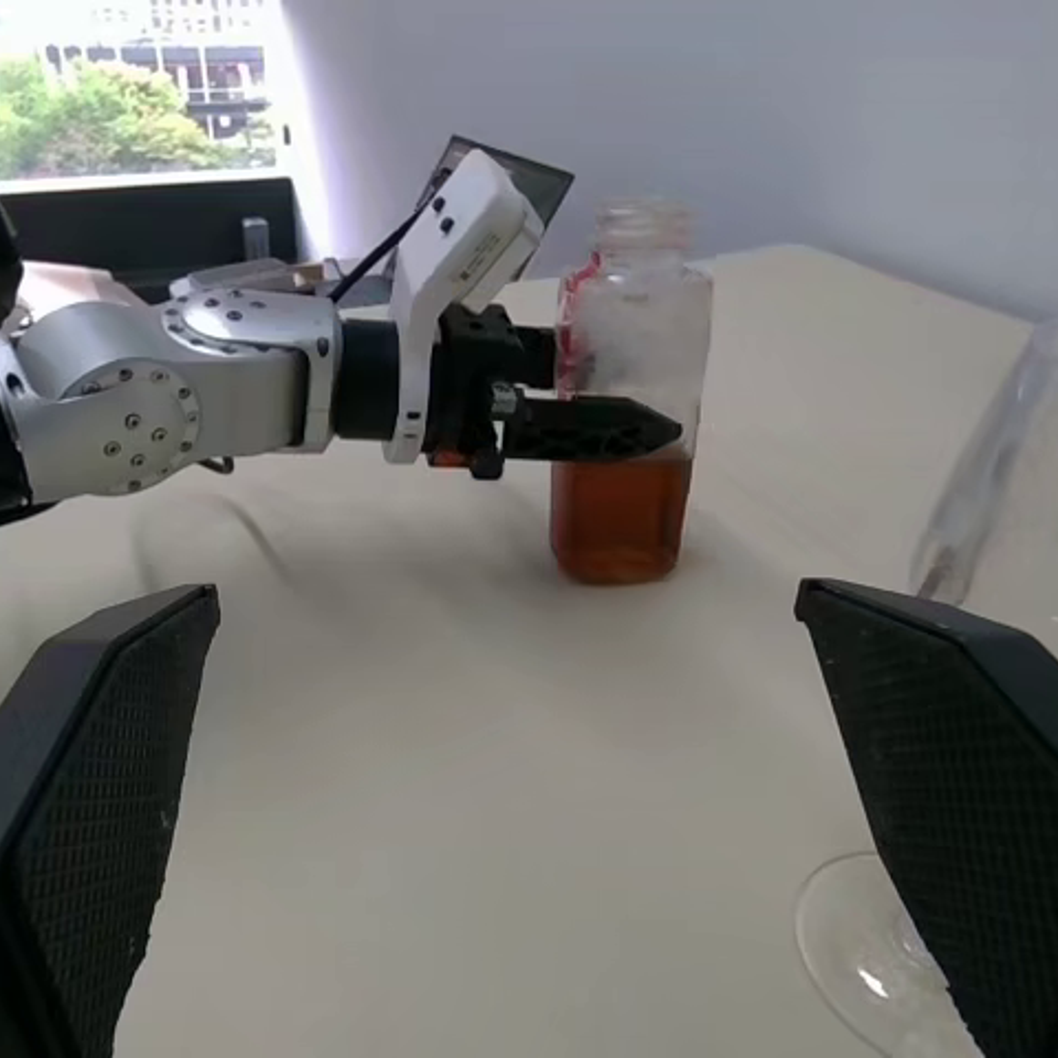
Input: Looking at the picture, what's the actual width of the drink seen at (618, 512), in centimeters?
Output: Approx. 5.7 centimeters.
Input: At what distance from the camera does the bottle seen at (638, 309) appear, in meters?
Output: Approx. 0.337 meters.
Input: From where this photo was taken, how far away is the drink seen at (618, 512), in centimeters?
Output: Approx. 37.2 centimeters.
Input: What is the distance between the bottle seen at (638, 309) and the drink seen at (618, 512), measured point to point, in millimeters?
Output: Approx. 86 millimeters.
